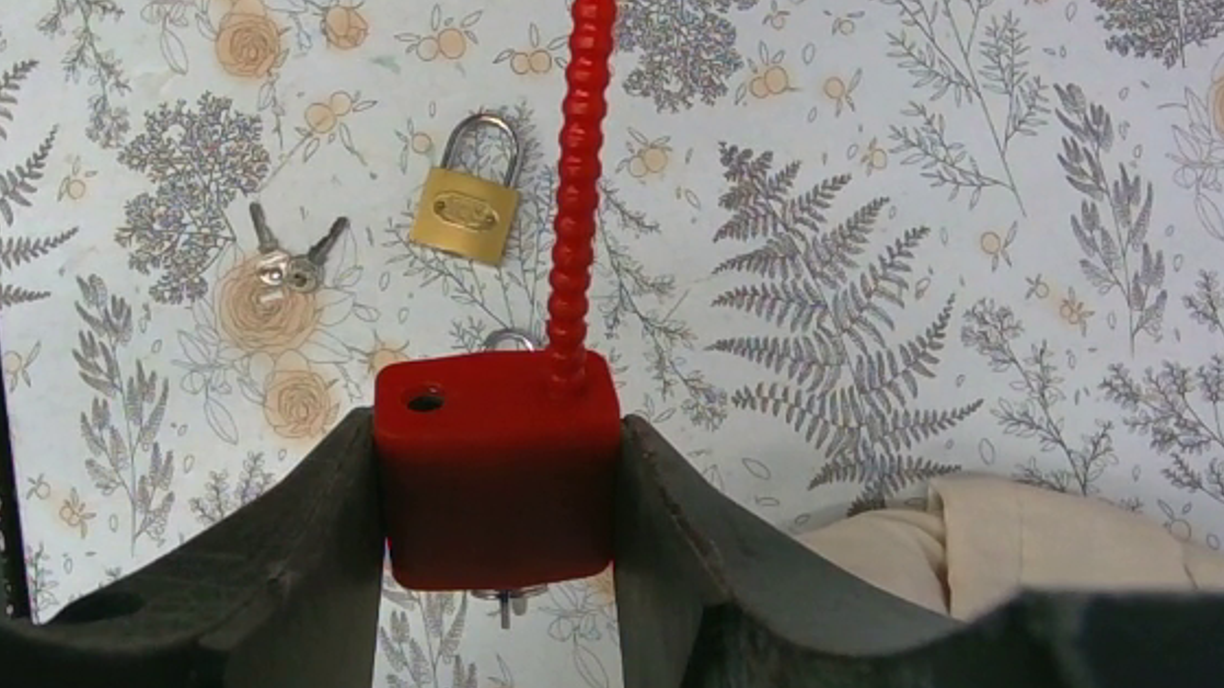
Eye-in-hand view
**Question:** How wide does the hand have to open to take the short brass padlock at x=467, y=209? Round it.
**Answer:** 4cm

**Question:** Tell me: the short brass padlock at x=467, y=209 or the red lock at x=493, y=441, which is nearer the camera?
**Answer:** The red lock

